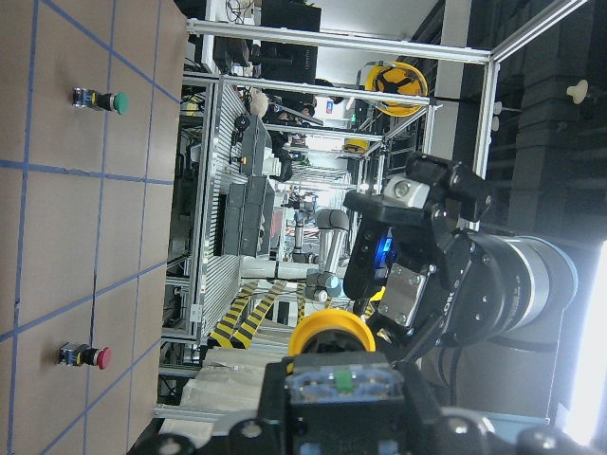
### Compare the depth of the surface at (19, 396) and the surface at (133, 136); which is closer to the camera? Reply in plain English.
In the depth comparison of the surface at (19, 396) and the surface at (133, 136), the closer one is the surface at (19, 396).

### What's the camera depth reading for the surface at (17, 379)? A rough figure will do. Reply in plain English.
The photo places the surface at (17, 379) at a depth of 66 cm.

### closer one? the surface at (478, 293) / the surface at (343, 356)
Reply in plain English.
Looking at the surface at (478, 293) and the surface at (343, 356), the camera sits closer to the surface at (343, 356).

